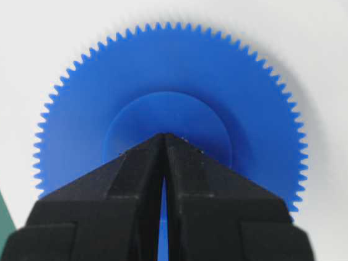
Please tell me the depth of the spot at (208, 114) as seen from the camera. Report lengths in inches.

It's roughly 6.6 in from the lens.

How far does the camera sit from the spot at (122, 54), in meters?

I'd estimate 0.174 m.

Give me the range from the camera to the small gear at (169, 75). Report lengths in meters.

It's roughly 0.172 m from the lens.

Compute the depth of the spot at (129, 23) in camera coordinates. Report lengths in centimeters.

Looks like 19.6 cm.

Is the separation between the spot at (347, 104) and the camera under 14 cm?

no

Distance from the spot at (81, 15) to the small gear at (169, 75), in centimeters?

Straight line: 6.3 cm.

